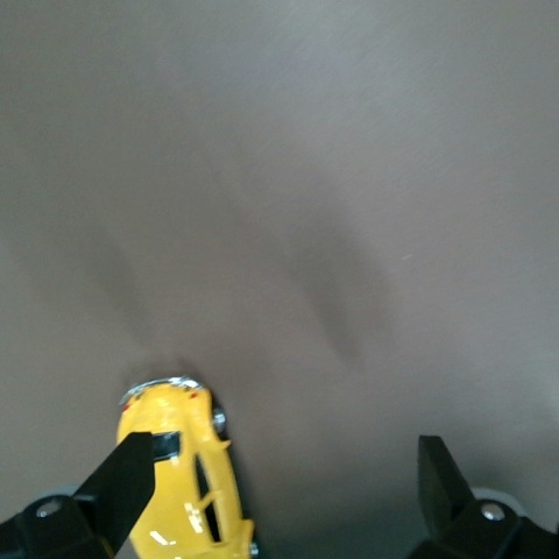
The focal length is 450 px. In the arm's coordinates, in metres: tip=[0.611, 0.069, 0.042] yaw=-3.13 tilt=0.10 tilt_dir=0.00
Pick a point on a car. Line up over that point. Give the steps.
Car: at (184, 472)
Going straight down, the gripper lands at: (304, 400)
Error right in the picture ≈ -0.048 m
Error up in the picture ≈ -0.023 m
Picture right, in the arm's axes = (cos(yaw), sin(yaw)) = (cos(-3.13), sin(-3.13)) = (-1.000, -0.012)
Picture up, in the arm's axes = (-sin(yaw), cos(yaw)) = (0.012, -1.000)
Move = error right × picture right + error up × picture up = -0.048 × (-1.000, -0.012) + (-0.023) × (0.012, -1.000) = (0.048, 0.024) m
New position = tip + move = (0.611, 0.069) + (0.048, 0.024) = (0.659, 0.093) m
Distance to move = √(0.048² + 0.024²) = 0.054 m
Lined up to begin with (within 0.02 m)? 0.054 ≥ 0.02, so no
